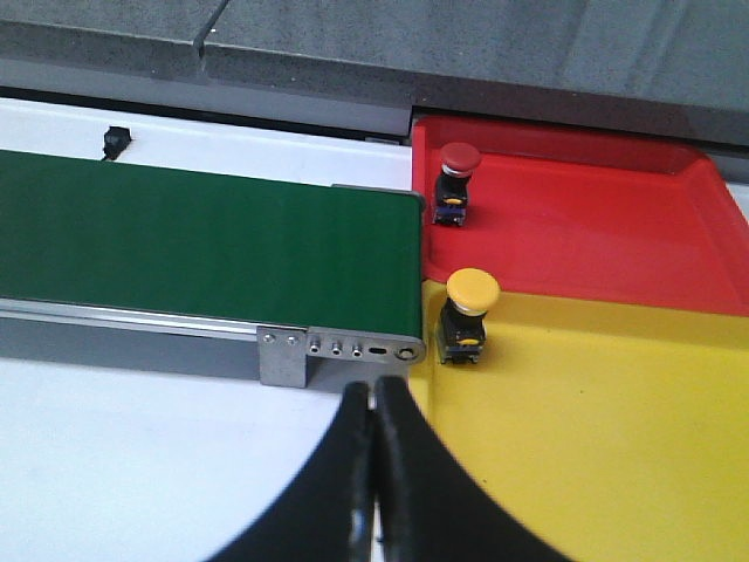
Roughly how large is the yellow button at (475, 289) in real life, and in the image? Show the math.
Real size ≈ 3.6 cm
Opposite edges: (447, 289), (499, 289)
Apparent size = 499 - 447 = 52 px
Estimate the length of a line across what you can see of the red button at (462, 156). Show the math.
Real size ≈ 3.6 cm
Opposite edges: (440, 153), (480, 160)
Apparent size = √((480 - 440)² + (160 - 153)²) = 41 px
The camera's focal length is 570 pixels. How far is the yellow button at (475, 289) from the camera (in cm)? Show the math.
Depth = focal length · real size / apparent size = 570 · 3.6 / 52 = 39.5 cm
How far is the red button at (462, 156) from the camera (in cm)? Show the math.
Depth = focal length · real size / apparent size = 570 · 3.6 / 41 = 50.0 cm
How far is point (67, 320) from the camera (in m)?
0.385
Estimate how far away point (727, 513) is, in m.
0.387
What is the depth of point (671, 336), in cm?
48.1
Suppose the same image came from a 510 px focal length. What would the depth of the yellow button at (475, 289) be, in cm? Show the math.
Depth = focal length · real size / apparent size = 510 · 3.6 / 52 = 35.3 cm
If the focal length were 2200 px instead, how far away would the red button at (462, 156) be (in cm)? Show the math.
Depth = focal length · real size / apparent size = 2200 · 3.6 / 41 = 193.2 cm
